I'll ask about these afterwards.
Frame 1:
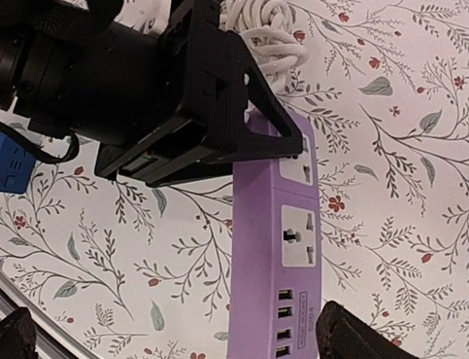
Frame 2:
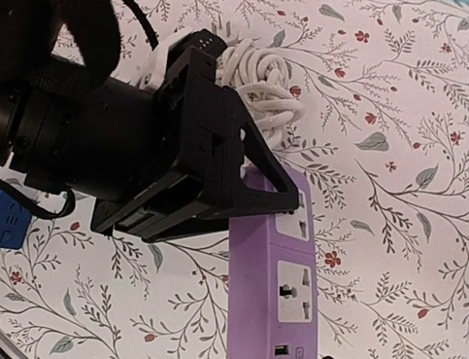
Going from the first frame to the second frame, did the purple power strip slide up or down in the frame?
down
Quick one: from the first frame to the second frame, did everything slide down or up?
down
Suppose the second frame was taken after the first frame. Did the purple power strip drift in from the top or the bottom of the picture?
the top
